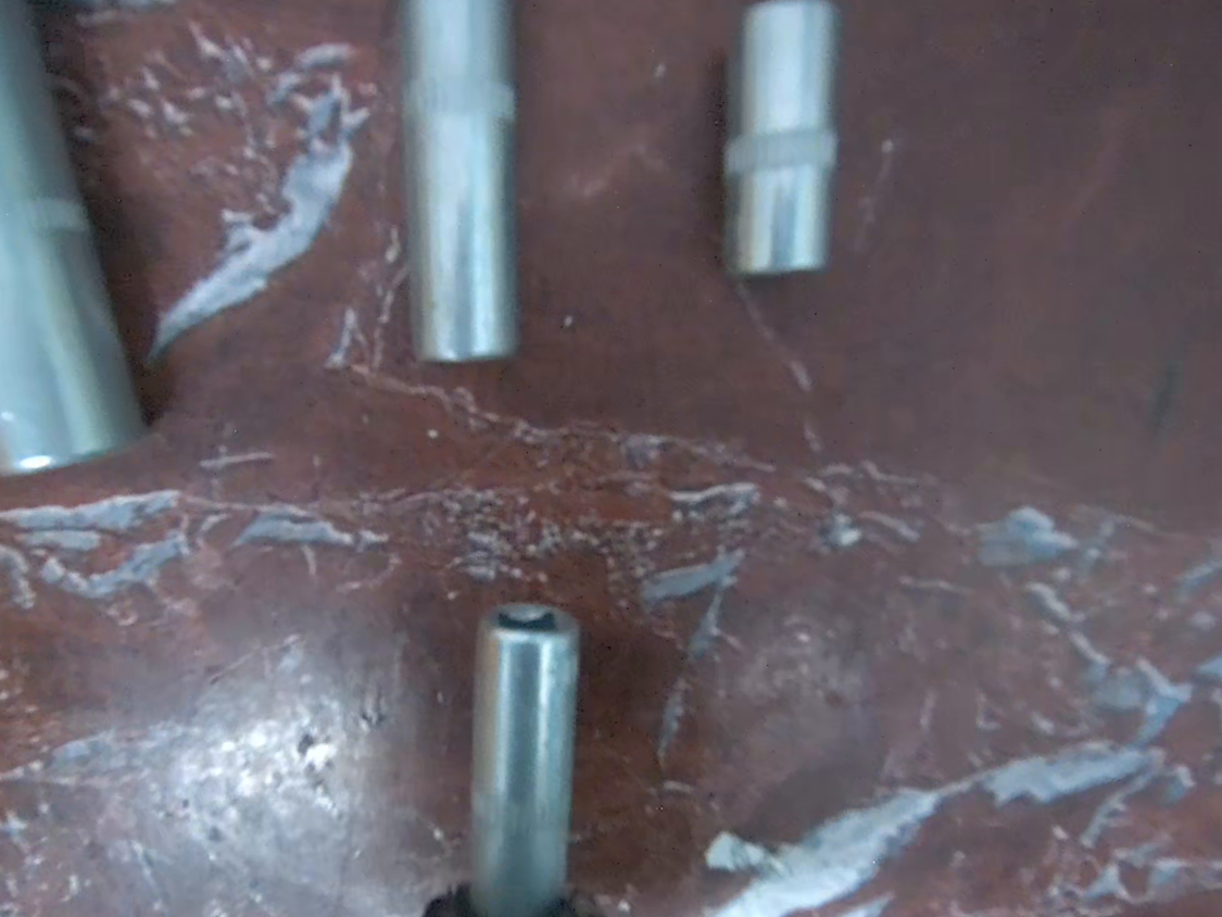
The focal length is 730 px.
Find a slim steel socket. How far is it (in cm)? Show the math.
Location: (526, 764)
Opposite edges: (471, 809), (570, 813)
Apparent size = sqrt((570 - 471)**2 + (813 - 809)**2) = 99 px
Actual size ~ 1.2 cm
Distance = focal length * actual size / apparent size = 730 * 1.2 / 99 = 8.8 cm
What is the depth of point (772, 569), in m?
0.10
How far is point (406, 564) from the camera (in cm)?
9.7
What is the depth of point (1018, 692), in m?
0.10
